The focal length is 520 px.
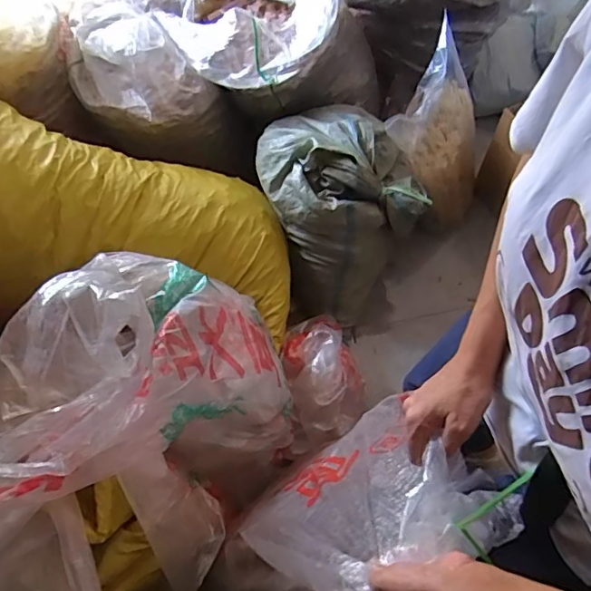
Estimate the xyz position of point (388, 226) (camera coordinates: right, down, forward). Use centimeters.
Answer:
(23.1, -17.2, 129.9)

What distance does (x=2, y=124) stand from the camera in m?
1.040

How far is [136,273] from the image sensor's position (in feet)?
3.234

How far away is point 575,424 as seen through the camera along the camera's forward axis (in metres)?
0.276

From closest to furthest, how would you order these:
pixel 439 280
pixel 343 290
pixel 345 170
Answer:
pixel 345 170, pixel 343 290, pixel 439 280

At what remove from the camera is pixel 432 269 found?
1.547m

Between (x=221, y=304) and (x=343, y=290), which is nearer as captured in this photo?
(x=221, y=304)

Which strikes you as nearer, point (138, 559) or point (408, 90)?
point (138, 559)

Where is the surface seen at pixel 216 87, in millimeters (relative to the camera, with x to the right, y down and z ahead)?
(-197, -517, 1300)

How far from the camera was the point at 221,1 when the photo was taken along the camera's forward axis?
53.20 inches

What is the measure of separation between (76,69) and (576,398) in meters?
1.349

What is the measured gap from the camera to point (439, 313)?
4.653 ft

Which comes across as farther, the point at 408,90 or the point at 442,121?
the point at 408,90

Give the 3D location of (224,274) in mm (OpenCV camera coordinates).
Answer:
(-160, -48, 1173)

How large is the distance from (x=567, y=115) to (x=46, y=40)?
123.8cm

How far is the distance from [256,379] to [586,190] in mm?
758

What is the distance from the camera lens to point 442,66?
1292 millimetres

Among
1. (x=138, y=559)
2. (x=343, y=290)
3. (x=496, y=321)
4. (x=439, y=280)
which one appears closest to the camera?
(x=496, y=321)

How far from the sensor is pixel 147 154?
53.30 inches

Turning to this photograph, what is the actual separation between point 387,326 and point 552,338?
1.208 meters

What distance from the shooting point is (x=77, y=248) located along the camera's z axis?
3.413ft

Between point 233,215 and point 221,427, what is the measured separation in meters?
0.482

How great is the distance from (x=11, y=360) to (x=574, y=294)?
804 mm
